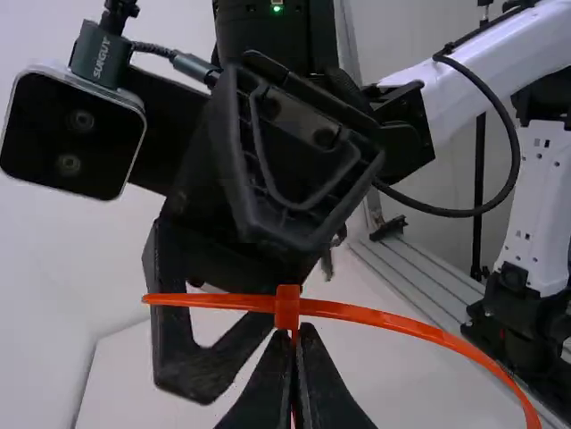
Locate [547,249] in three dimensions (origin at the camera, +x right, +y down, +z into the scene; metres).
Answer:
(0.281, 0.035, 0.382)

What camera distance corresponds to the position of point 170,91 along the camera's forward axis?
15.2cm

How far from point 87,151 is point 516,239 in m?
0.444

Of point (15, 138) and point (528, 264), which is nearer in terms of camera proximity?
point (15, 138)

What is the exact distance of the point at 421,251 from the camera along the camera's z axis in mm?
794

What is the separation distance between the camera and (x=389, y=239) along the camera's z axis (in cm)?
87.3

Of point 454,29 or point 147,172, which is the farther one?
point 454,29

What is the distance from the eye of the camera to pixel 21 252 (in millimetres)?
716

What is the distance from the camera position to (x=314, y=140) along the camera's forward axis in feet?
0.406

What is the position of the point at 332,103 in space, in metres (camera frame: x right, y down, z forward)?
(0.017, -0.048, 0.147)

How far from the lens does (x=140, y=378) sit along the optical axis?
70.5cm

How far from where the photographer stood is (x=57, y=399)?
64.3cm

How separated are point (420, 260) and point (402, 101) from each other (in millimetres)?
595

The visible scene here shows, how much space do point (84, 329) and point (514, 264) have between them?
0.902m

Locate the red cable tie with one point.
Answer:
(375, 316)

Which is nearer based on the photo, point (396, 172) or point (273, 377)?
point (273, 377)

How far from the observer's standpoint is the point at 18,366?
57.9 centimetres

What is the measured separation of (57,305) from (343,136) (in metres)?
0.873
